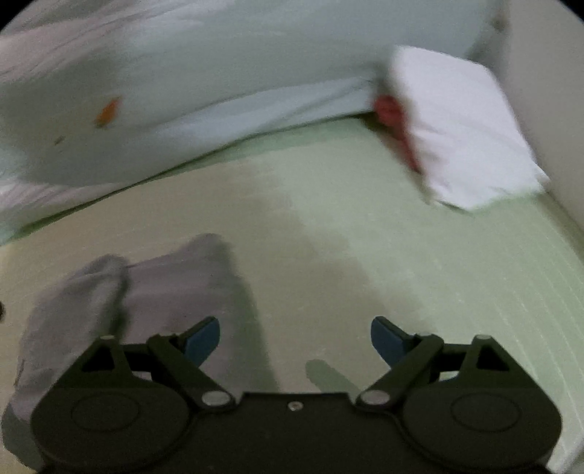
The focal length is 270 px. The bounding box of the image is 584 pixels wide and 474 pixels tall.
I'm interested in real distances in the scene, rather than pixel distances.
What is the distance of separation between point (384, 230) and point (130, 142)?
401 millimetres

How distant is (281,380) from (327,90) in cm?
45.1

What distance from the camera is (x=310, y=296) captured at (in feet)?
0.78

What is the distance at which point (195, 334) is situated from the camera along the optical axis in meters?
0.10

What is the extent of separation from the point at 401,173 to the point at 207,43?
0.33 metres

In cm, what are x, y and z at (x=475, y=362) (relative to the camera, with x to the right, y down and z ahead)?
(5.2, 3.3, 6.2)

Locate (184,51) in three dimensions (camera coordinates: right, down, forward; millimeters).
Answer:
(-151, -265, 265)

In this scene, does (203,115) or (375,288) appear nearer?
(375,288)

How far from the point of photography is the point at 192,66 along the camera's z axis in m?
0.29

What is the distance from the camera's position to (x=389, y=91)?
1.362ft

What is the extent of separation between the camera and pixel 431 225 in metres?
0.28

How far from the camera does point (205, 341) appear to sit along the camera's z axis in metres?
0.10

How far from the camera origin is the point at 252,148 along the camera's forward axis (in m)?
0.43

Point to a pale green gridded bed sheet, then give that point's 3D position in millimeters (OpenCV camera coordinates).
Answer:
[420, 255], at (125, 6, 256)

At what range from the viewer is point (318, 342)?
0.21 metres

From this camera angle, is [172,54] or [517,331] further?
[172,54]

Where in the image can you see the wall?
[548,91]

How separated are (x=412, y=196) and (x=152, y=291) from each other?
32.0 cm

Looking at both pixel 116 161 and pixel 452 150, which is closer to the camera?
pixel 452 150
